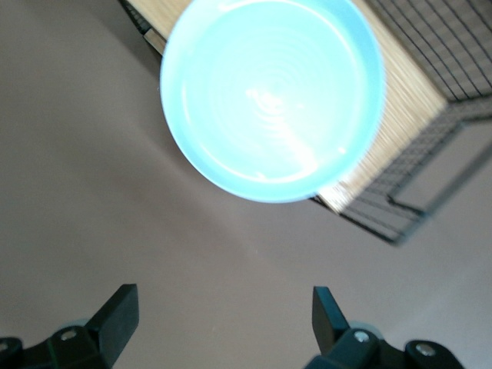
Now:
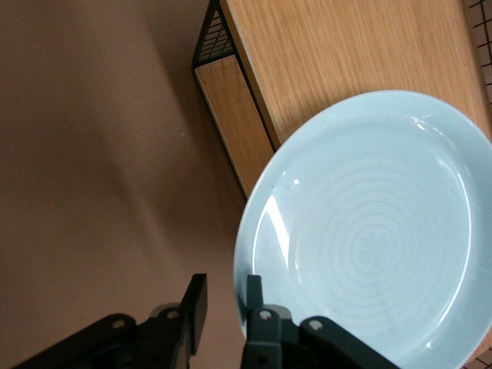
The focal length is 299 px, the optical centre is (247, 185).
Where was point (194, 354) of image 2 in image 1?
on the gripper
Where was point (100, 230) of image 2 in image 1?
[131, 176]
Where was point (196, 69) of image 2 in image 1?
[144, 35]
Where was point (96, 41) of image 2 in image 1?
[74, 48]
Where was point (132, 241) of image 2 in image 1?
[155, 176]
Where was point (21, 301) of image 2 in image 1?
[105, 237]
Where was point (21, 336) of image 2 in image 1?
[114, 259]
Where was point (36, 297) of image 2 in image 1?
[112, 232]
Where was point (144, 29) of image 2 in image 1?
[100, 25]
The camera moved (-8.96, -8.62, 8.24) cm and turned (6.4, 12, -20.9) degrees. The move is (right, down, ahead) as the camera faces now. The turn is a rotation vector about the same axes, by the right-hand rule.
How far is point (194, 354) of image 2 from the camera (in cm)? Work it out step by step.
In image 1: it moves with the camera, so can't triangulate
Depth by eye ≈ 13.8 cm
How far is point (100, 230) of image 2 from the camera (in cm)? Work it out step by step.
In image 1: (131, 176)
Lens distortion: small
Corrected for the turn = (131, 176) rotated by (-6.4, -12, 20.9) degrees = (60, 152)
Disparity in y = 152 - 230 = -78 px
Pixels from centre = 152 - 185 = -33 px
Depth = (focal length · move down - pixels from centre · move ahead) / disparity = (299 · (-8.62) - (-33) · 8.24) / (-78) = (-2577.38 - (-271.92)) / (-78) = -2305.46 / (-78) = 29.6 cm
